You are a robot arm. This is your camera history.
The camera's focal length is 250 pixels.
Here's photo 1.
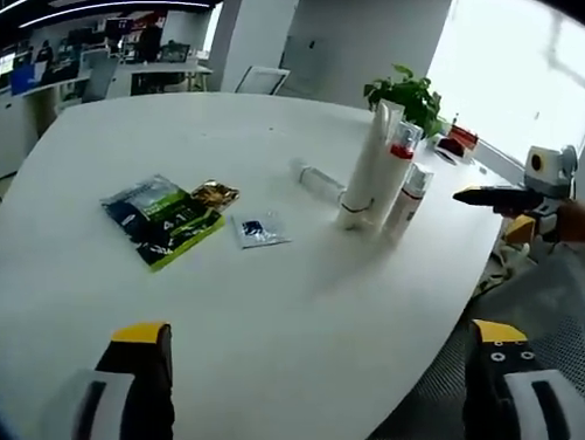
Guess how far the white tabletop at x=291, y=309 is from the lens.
9.1 inches

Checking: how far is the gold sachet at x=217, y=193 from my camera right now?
14.0 inches

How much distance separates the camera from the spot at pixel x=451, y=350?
8.1 inches

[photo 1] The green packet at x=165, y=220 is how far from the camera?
11.2 inches

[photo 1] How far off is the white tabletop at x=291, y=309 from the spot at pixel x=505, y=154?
99.8 inches

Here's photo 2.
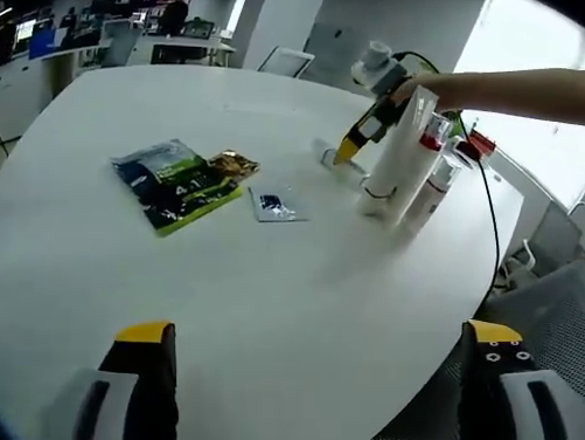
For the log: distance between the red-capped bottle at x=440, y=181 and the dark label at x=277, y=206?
8.4 inches

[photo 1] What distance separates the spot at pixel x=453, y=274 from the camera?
12.5 inches

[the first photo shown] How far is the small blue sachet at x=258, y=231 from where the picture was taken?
12.2 inches

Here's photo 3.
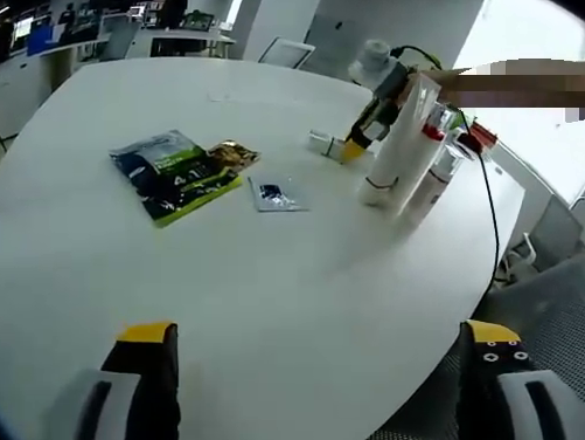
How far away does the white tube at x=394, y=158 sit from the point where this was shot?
11.3 inches

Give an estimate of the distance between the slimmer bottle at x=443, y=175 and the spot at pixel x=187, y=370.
13.3 inches

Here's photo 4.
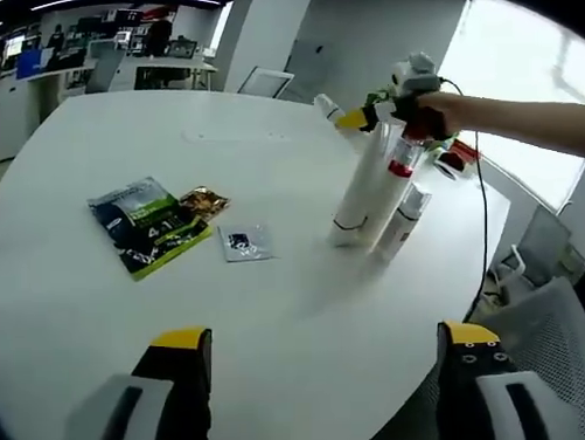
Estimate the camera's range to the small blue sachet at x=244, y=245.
11.7 inches

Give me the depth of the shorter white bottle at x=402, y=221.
11.9 inches

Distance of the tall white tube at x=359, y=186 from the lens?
11.5 inches

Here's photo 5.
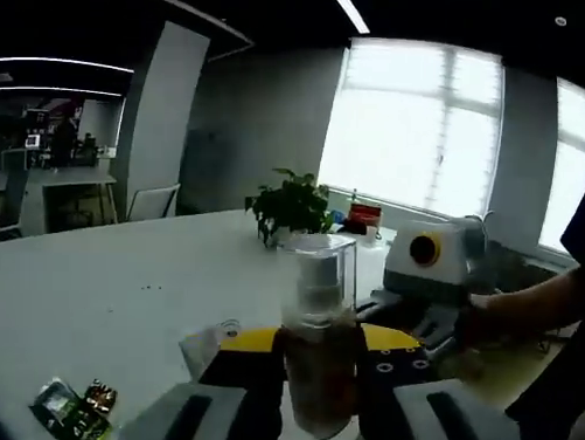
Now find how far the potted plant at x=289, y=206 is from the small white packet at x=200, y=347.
31.2 inches

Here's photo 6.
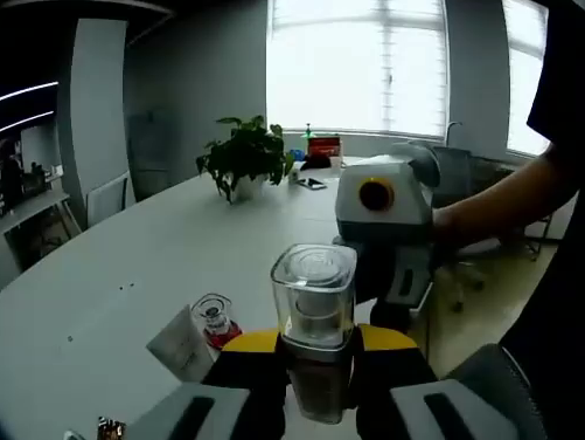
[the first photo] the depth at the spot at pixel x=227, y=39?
87.0 inches

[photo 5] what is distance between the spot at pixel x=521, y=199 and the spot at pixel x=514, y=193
3.8 inches

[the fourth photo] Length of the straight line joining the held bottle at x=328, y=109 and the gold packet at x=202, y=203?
9.7 inches

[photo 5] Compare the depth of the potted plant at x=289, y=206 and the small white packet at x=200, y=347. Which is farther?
the potted plant

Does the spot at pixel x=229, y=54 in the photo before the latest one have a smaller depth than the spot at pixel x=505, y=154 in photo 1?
no

